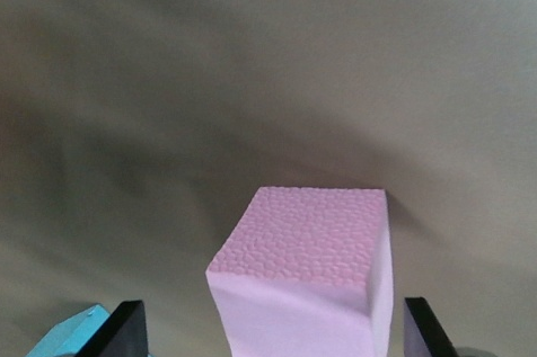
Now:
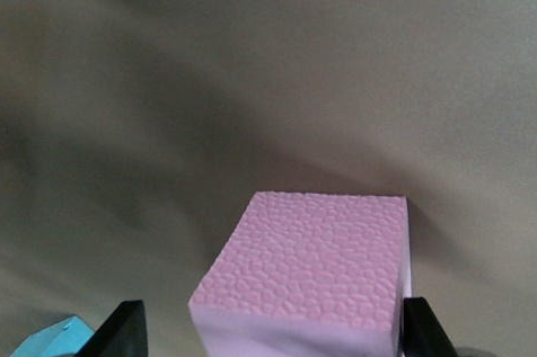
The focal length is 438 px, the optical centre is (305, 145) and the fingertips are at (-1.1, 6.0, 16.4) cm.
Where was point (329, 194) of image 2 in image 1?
[321, 187]
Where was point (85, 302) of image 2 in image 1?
[109, 290]
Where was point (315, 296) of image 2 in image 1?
[306, 264]
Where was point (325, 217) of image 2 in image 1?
[317, 206]
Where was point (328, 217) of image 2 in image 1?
[320, 206]
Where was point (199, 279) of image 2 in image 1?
[213, 255]
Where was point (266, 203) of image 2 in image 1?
[268, 196]
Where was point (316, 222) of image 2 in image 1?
[309, 210]
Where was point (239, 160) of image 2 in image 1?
[245, 157]
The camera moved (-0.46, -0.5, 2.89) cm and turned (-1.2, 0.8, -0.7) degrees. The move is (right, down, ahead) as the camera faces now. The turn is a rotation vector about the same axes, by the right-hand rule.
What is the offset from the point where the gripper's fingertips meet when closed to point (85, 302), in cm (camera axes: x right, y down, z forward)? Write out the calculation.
Same point in image 1: (109, 290)
Lens distortion: small
With the camera's turn undone = (109, 290) rotated by (1.2, -0.8, 0.7) degrees = (101, 278)
Disparity in y = 278 - 302 = -24 px
Pixels from centre = 278 - 145 = 133 px
Depth = (focal length · move down - pixels from centre · move ahead) / disparity = (438 · (-0.5) - 133 · 2.89) / (-24) = (-219 - 384.37) / (-24) = -603.37 / (-24) = 25.1 cm
Right of the camera ≈ -12.8 cm
Down from the camera ≈ 9.1 cm
Offset = (right, down, depth) - fingertips = (-12.8, 9.1, 25.1) - (-1.1, 6.0, 16.4) = (-11.7, 3.1, 8.7) cm
Between the fingers? no
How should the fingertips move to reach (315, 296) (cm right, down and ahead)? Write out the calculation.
Same point in image 1: (306, 264)
Lens distortion: small
With the camera's turn undone = (306, 264) rotated by (1.2, -0.8, 0.7) degrees = (299, 254)
Disparity in y = 254 - 296 = -42 px
Pixels from centre = 254 - 145 = 109 px
Depth = (focal length · move down - pixels from centre · move ahead) / disparity = (438 · (-0.5) - 109 · 2.89) / (-42) = (-219 - 315.01) / (-42) = -534.01 / (-42) = 12.7 cm
Right of the camera = (x - centre x) · depth / focal length = (315 - 305) · 12.7 / 438 = 0.3 cm
Down from the camera = (y - centre y) · depth / focal length = (296 - 145) · 12.7 / 438 = 4.4 cm
Offset = (right, down, depth) - fingertips = (0.3, 4.4, 12.7) - (-1.1, 6.0, 16.4) = (1.4, -1.6, -3.7) cm
Between the fingers? no
